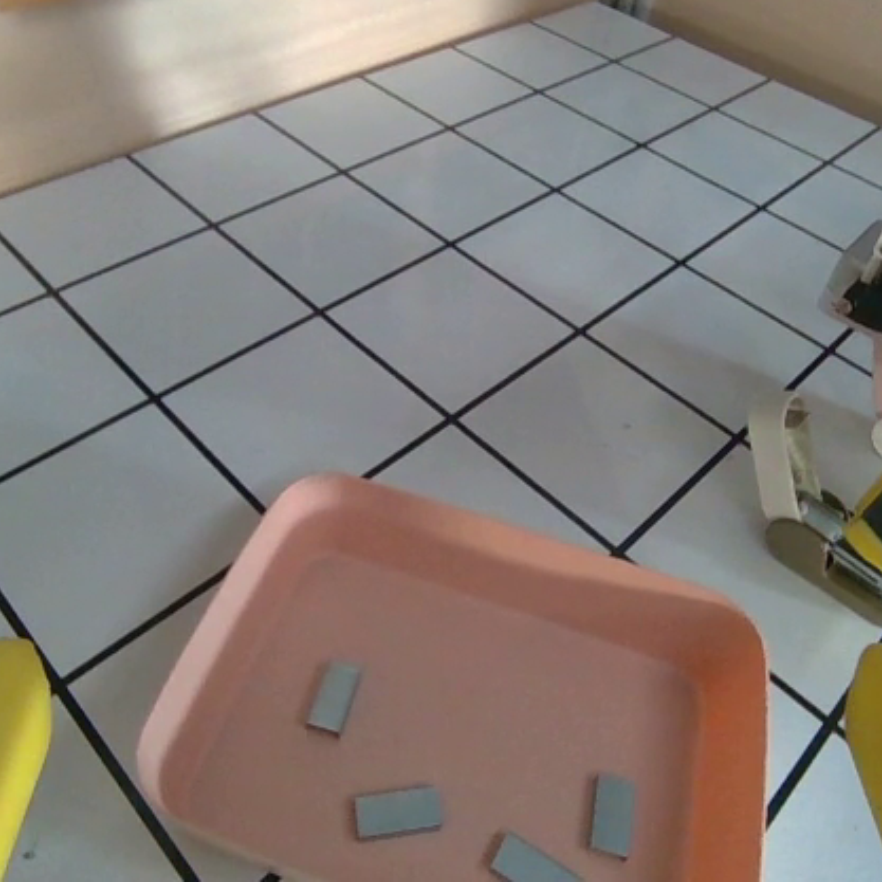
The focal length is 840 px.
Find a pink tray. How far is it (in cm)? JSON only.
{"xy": [536, 665], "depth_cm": 31.6}
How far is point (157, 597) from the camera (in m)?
0.32
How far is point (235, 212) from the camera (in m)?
0.51
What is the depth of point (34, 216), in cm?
48.6
